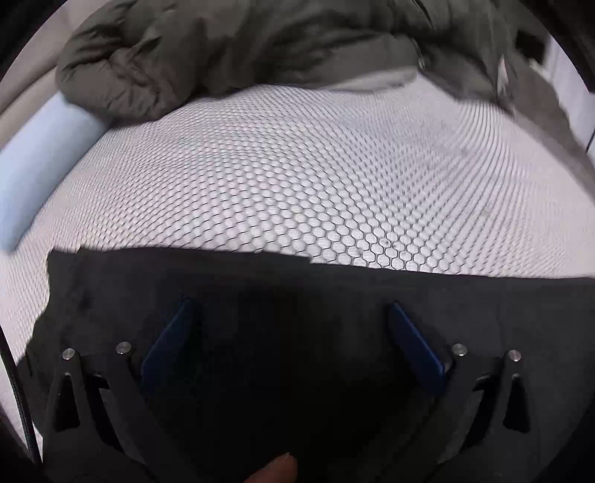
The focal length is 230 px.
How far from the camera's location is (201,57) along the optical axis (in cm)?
25.4

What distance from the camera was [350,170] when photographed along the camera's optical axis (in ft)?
0.673

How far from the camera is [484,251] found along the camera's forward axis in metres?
0.147

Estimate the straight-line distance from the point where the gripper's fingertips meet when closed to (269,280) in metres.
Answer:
0.023

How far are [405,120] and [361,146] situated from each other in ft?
0.380

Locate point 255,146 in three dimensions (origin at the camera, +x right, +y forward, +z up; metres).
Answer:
(-0.041, 0.235, 0.101)

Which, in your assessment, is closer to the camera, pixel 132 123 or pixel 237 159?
pixel 237 159

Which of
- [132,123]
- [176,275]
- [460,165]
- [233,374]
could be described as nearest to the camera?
[233,374]

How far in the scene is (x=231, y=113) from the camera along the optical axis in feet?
0.963

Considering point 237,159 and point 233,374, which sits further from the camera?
point 237,159

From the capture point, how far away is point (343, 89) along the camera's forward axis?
0.322 meters

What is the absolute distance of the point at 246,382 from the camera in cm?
10.6

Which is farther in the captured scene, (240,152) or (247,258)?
(240,152)

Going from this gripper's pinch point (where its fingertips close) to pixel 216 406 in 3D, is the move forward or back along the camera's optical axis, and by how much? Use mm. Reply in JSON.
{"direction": "back", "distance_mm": 36}

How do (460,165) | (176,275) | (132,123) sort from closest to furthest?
(176,275) < (460,165) < (132,123)

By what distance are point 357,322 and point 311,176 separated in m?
0.132

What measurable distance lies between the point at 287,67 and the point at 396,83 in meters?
0.214

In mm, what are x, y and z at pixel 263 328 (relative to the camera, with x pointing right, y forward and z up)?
(-17, 126, -52)

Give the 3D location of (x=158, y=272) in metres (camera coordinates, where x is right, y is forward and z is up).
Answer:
(-0.101, 0.152, -0.025)

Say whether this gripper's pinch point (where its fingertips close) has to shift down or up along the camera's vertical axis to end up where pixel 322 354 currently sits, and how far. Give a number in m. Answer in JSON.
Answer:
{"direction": "down", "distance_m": 0.030}

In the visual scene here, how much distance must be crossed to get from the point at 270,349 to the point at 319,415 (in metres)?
0.047

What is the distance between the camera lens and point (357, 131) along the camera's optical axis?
0.249m

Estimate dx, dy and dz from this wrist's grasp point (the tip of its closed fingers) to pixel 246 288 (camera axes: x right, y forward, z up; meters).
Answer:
(-0.029, 0.012, 0.003)

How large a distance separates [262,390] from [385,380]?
0.068 metres

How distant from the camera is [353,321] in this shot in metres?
0.126

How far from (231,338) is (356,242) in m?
0.105

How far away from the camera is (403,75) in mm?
335
